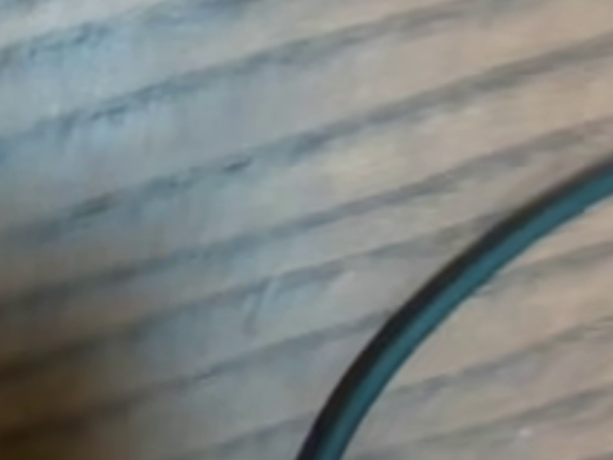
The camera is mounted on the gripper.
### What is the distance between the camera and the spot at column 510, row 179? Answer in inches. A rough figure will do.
5 inches

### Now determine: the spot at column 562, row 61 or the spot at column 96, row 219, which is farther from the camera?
The spot at column 562, row 61

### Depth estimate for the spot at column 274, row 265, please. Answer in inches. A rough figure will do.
4 inches

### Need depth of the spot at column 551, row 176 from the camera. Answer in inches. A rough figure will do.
5 inches

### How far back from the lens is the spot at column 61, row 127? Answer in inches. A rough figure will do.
4 inches

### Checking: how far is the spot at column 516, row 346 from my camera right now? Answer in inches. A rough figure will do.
5 inches

